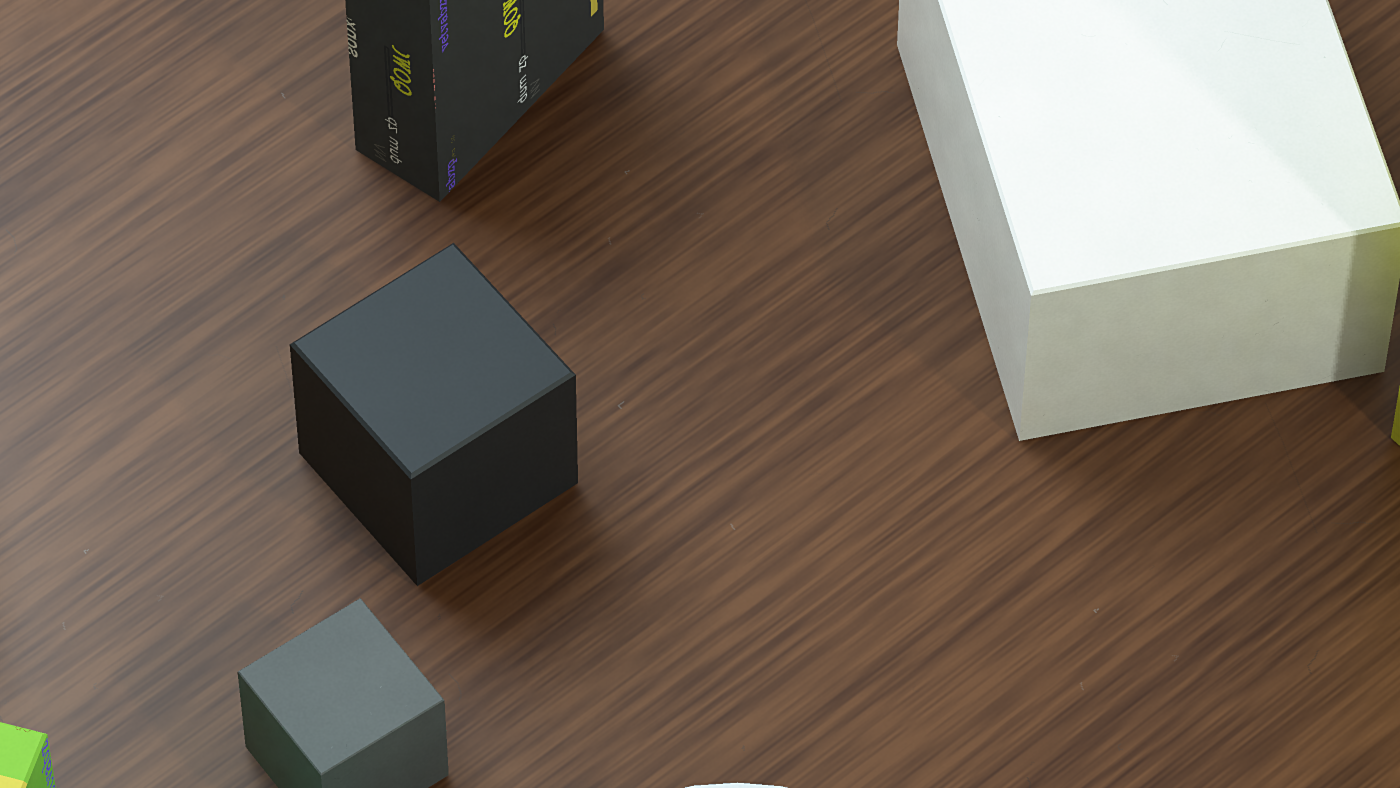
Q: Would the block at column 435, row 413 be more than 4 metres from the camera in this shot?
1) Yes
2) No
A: 2
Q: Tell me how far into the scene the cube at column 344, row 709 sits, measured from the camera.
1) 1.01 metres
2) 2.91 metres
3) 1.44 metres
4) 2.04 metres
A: 3
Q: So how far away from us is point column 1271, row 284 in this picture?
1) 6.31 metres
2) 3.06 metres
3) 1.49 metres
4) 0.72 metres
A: 3
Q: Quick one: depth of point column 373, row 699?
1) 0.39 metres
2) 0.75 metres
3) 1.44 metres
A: 3
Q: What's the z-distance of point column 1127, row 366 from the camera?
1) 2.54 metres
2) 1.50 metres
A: 2
